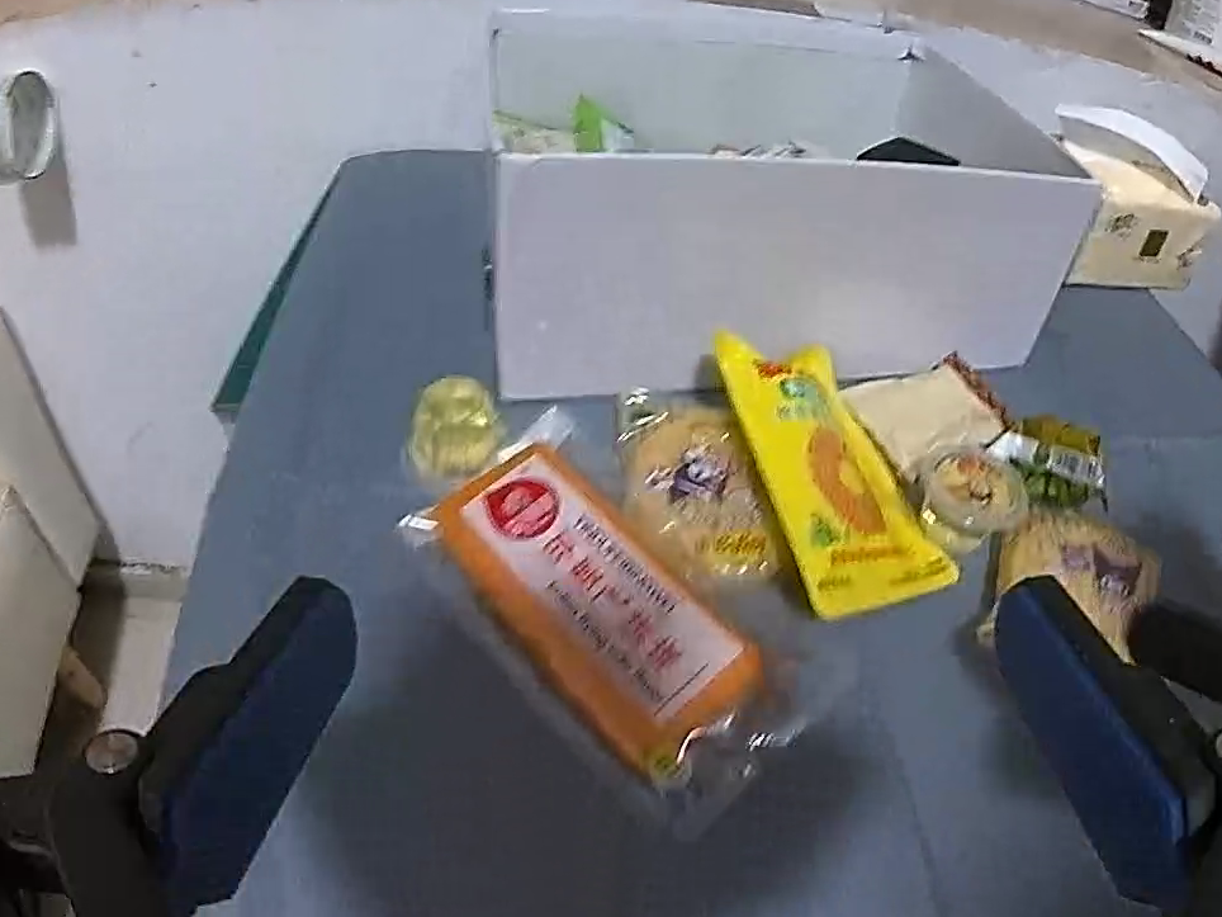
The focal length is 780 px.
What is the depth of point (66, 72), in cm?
41.4
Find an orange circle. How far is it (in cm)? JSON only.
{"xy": [829, 482], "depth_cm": 28.5}
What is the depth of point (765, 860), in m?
0.200
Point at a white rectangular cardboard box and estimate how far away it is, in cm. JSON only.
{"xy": [772, 266], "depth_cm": 31.9}
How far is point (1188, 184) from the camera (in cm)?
45.1
